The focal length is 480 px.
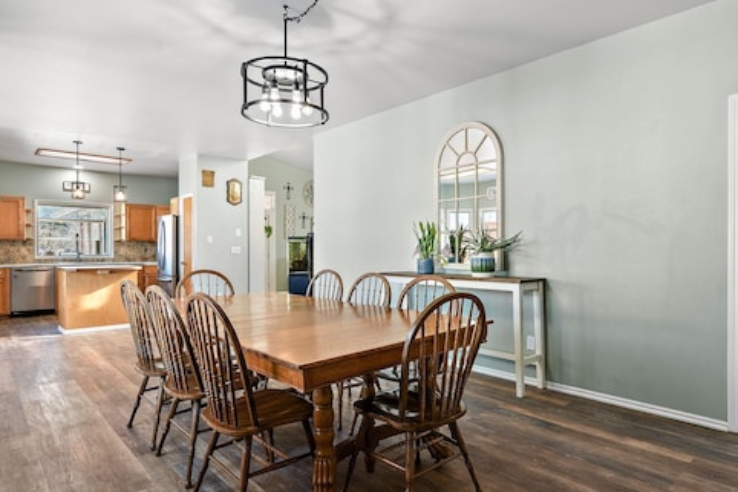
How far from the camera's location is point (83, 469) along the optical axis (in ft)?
8.05

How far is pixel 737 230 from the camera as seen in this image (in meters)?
2.61

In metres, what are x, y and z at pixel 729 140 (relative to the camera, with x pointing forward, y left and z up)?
(2.64, -2.09, 0.61)

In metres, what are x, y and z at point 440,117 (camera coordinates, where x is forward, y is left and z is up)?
(4.36, -0.67, 1.19)

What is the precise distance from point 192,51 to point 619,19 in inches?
114

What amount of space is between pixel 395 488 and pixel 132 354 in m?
3.69

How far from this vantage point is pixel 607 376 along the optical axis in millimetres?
3190

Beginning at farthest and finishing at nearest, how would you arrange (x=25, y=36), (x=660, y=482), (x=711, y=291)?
(x=25, y=36), (x=711, y=291), (x=660, y=482)

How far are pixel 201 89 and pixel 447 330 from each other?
349 centimetres

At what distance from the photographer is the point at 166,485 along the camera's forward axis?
2273 mm

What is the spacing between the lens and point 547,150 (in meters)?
3.54

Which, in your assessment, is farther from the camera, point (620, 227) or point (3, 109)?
point (3, 109)

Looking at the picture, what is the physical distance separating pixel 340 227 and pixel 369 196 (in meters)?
0.61

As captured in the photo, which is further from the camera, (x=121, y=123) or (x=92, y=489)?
(x=121, y=123)

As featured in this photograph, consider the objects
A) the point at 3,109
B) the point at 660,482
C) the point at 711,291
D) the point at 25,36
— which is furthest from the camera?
the point at 3,109

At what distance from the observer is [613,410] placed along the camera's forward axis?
306 centimetres

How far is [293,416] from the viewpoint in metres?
2.04

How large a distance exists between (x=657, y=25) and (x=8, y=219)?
8.94 m

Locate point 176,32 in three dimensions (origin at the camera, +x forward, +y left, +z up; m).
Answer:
(3.20, 1.25, 1.40)

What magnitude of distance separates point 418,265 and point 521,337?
1214mm

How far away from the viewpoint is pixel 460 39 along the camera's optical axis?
324 centimetres

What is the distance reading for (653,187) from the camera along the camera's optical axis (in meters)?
2.96

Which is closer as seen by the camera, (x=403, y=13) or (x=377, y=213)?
(x=403, y=13)
